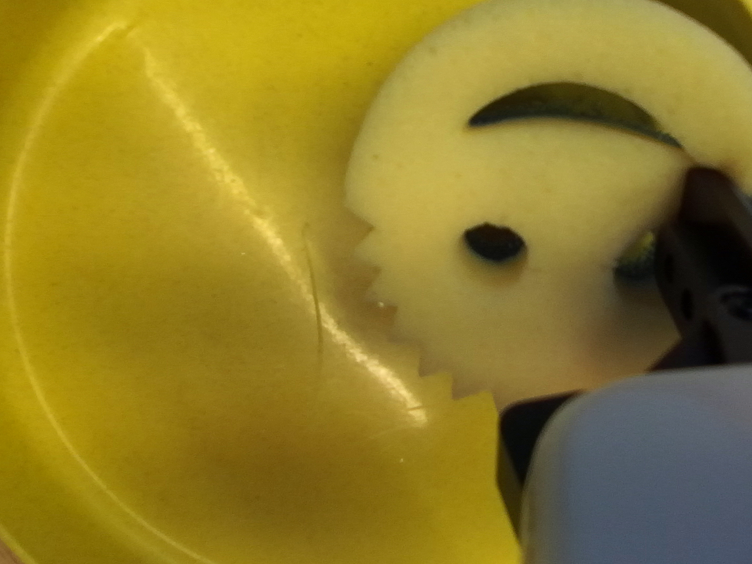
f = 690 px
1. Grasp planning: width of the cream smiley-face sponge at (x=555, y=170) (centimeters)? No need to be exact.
Probably around 7 centimeters.
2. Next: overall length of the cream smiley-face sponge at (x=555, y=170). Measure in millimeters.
Probably 100 millimeters.
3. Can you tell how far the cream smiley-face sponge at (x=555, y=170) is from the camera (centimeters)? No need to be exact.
It's about 15 centimeters away.
